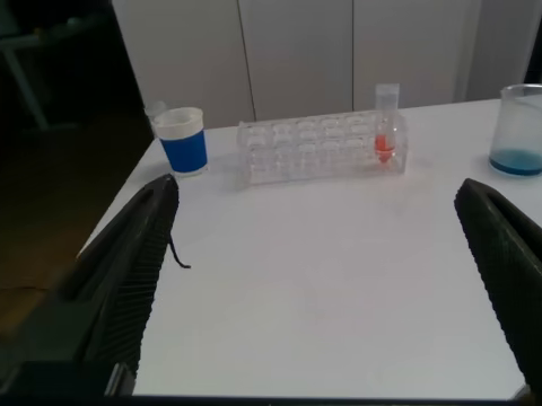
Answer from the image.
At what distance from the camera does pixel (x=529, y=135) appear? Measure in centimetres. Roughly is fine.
45 centimetres.
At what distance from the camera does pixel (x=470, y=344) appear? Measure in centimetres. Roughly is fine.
29 centimetres.
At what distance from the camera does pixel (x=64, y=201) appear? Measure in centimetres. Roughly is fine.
215 centimetres.
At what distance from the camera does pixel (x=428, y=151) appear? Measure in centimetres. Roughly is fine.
56 centimetres.
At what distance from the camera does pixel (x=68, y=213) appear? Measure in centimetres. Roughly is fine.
204 centimetres.
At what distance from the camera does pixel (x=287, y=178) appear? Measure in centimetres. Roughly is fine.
54 centimetres.
